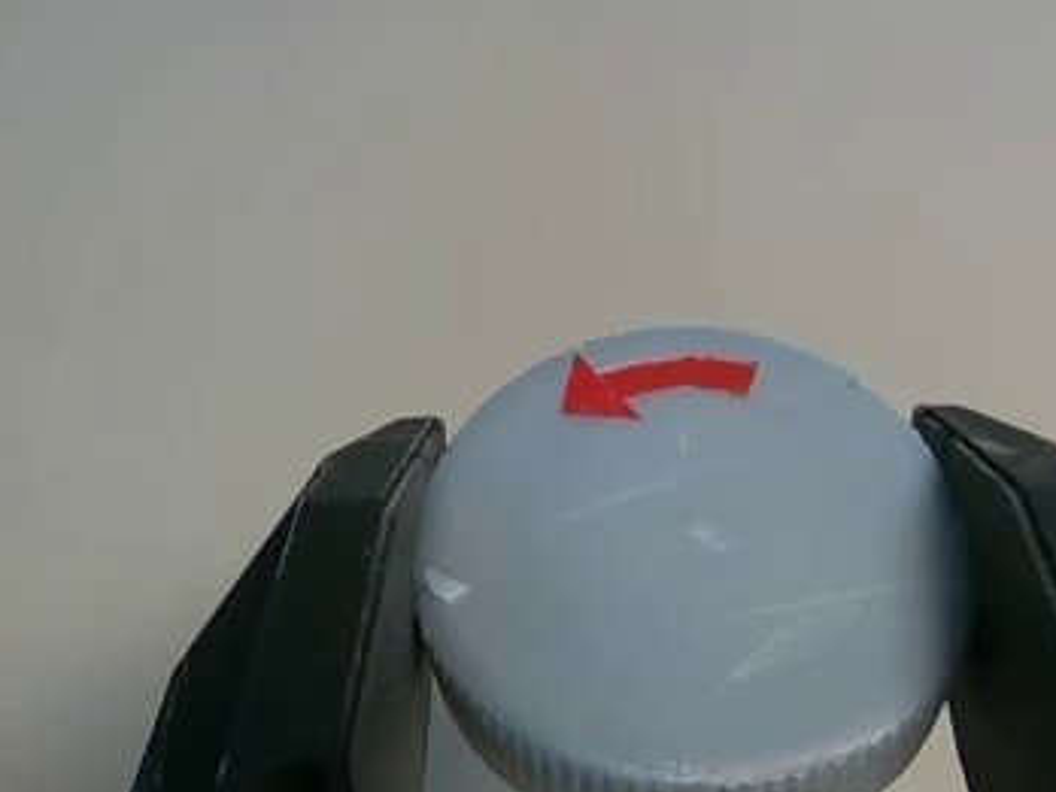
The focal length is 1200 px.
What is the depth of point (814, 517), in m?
0.11
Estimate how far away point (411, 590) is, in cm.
10.6
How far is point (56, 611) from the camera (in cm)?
23.6
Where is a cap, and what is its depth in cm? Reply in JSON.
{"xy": [696, 584], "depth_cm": 10.4}
